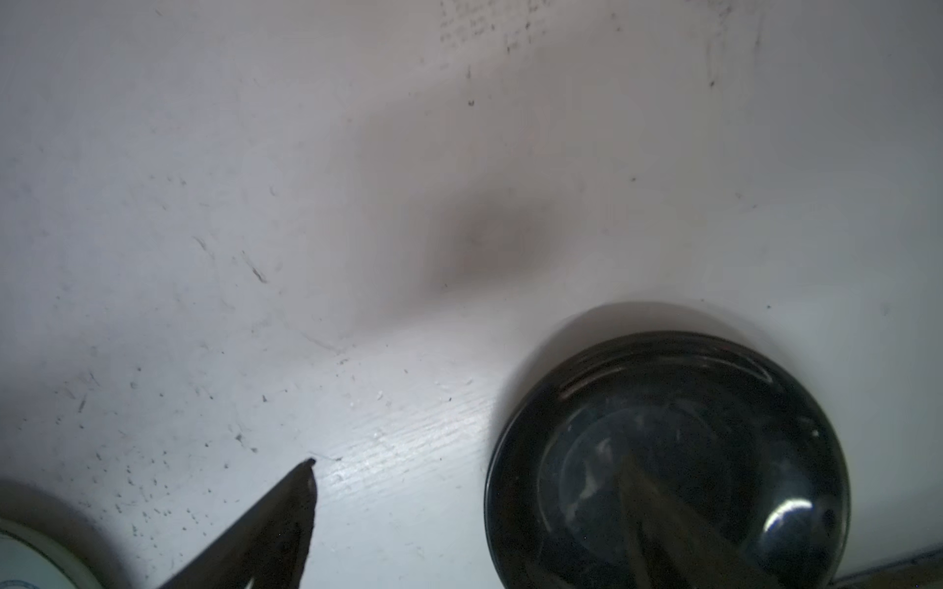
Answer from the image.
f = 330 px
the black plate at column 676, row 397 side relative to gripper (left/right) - right
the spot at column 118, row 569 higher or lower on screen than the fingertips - lower
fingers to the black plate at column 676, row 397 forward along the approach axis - 4.9 centimetres
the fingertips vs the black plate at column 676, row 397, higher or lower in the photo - lower
